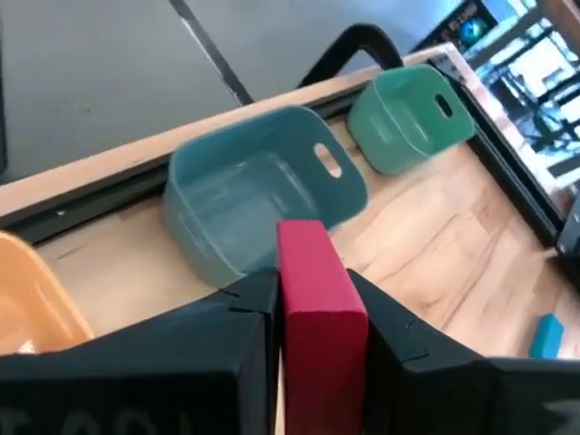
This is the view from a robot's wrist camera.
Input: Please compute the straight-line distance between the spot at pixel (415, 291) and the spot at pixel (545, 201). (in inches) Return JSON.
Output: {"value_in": 13.9}
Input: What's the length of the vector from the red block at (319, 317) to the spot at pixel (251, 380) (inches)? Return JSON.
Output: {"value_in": 1.0}
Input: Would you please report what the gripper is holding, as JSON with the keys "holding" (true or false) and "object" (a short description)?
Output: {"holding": true, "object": "red block"}
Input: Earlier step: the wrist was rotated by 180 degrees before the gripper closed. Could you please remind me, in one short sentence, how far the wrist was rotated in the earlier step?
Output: The wrist was rotated by 180 degrees.
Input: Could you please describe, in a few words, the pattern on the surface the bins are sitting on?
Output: Light wood grain
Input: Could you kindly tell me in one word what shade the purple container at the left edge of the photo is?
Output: Orange
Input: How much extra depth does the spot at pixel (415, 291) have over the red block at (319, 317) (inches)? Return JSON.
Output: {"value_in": 12.9}
